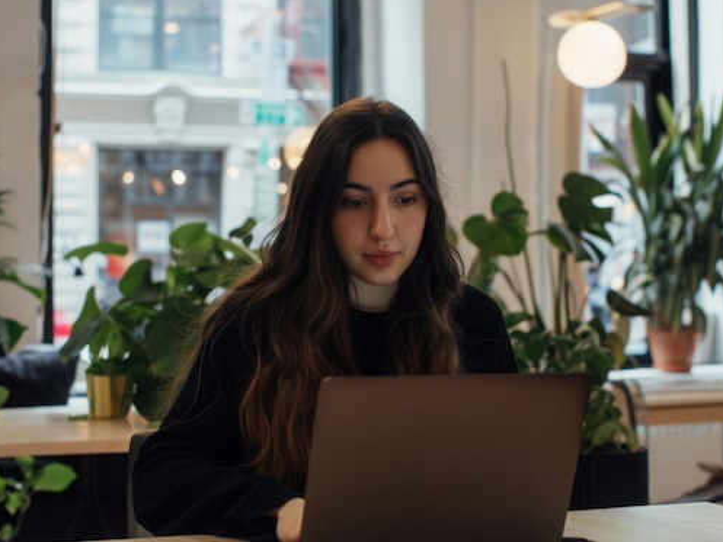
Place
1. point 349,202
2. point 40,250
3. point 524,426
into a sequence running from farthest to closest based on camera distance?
point 40,250 → point 349,202 → point 524,426

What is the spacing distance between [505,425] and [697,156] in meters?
5.71

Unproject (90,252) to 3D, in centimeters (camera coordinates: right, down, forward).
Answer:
(-80, -6, 414)

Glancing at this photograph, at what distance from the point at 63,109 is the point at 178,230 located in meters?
2.73

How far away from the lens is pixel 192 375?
2283mm

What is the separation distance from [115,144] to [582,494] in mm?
3554

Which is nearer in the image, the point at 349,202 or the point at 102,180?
the point at 349,202

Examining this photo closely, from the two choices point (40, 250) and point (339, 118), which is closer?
point (339, 118)

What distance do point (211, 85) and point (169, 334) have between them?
3330 millimetres

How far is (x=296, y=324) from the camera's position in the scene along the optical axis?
7.36 feet

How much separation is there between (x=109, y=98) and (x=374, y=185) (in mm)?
4673

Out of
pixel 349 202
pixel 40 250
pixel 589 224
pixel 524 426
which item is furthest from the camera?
pixel 40 250

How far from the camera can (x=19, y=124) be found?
608cm

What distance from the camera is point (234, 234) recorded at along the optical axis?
13.8ft

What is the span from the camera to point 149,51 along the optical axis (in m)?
6.72

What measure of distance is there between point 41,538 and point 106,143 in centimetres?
231

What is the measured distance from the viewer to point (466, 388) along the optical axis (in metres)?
1.62

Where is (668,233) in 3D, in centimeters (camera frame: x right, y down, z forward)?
(154, -19, 695)

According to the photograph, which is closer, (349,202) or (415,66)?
(349,202)

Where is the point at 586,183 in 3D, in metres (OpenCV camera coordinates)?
(0.72, -0.28, 4.43)

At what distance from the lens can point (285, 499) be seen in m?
1.84

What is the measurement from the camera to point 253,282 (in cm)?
235

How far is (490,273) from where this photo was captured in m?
4.26
